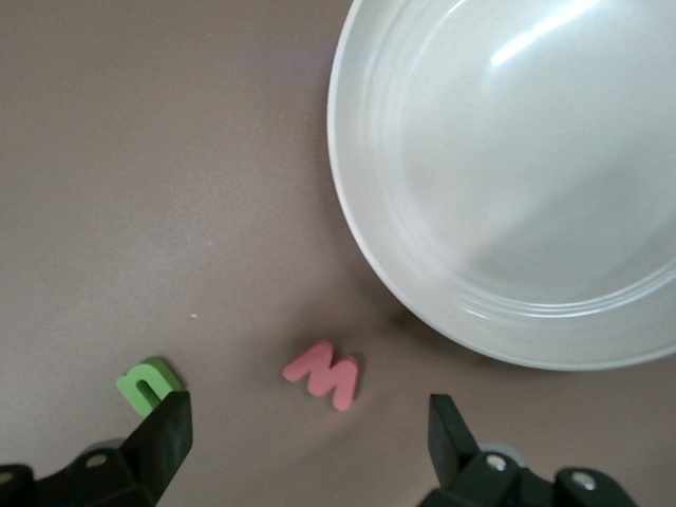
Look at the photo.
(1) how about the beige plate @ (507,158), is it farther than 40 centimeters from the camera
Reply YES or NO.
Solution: NO
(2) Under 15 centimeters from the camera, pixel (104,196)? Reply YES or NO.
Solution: NO
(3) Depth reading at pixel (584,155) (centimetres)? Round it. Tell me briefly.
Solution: Looks like 17 centimeters.
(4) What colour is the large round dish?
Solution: White or off-white.
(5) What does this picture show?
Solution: Two black gripper fingers reach in over a brownish surface with two small foam-like letter shapes and part of a large, shallow round dish on it.
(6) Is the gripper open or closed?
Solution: It's open.
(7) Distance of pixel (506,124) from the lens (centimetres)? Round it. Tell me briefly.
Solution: Depth: 17 centimeters.
